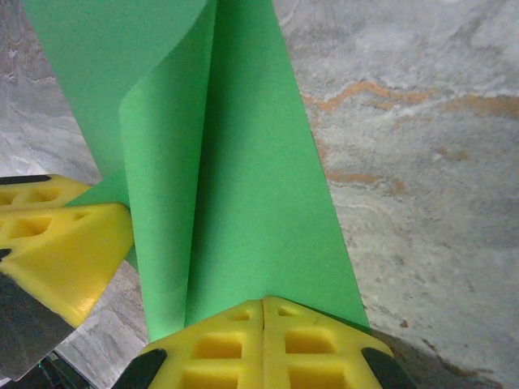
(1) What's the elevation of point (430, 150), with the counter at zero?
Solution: About 0.000 metres
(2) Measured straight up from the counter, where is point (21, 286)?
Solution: About 0.044 metres
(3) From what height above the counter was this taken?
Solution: About 0.057 metres
